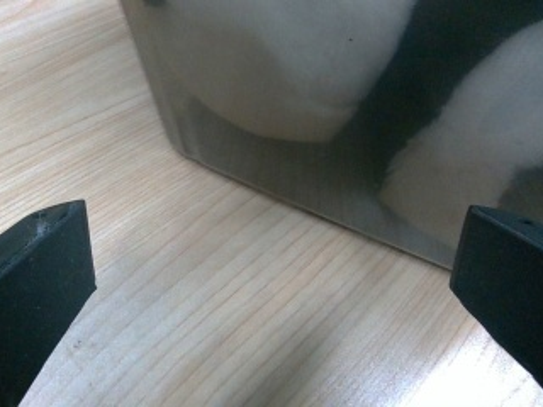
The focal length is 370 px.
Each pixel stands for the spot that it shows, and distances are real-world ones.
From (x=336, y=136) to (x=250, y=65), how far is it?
0.105 ft

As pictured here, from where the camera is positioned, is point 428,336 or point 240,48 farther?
point 428,336

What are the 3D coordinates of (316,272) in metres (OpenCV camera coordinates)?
(0.019, 0.029, 0.158)

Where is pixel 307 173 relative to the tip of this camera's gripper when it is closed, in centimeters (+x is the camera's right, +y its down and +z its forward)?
(1.5, -1.9, 2.8)

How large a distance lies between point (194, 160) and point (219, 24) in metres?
0.095

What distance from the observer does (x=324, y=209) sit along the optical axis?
0.537ft

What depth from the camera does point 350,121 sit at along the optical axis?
10.1 centimetres

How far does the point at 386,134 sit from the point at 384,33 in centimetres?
2.8

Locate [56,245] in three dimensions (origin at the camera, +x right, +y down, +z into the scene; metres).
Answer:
(-0.045, 0.009, 0.073)

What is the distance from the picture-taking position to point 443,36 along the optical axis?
75mm

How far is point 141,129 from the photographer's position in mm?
191

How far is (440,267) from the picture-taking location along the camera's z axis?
0.164 metres

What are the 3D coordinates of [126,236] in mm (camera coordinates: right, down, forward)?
(-64, 15, 157)

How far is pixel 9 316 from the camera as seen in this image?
0.193 ft

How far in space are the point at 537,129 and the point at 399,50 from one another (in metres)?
0.033

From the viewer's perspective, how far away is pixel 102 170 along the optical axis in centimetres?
17.5

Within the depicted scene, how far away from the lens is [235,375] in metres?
0.133

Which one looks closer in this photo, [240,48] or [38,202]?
[240,48]

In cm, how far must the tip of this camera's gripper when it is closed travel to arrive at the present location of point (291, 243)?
5.2

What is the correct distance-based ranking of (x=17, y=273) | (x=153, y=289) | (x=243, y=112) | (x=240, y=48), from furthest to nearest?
(x=153, y=289) → (x=243, y=112) → (x=240, y=48) → (x=17, y=273)

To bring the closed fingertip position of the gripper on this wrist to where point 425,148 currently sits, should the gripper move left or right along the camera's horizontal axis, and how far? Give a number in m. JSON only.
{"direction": "right", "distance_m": 0.040}

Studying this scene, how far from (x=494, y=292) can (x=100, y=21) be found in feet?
0.879

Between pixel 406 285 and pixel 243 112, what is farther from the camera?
pixel 406 285

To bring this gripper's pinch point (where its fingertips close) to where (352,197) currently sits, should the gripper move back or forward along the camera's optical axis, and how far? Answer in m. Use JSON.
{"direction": "forward", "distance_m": 0.027}

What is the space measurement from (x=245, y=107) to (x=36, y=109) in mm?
142

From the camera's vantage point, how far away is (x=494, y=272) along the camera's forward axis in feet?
0.270

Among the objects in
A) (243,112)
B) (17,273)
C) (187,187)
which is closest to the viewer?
(17,273)
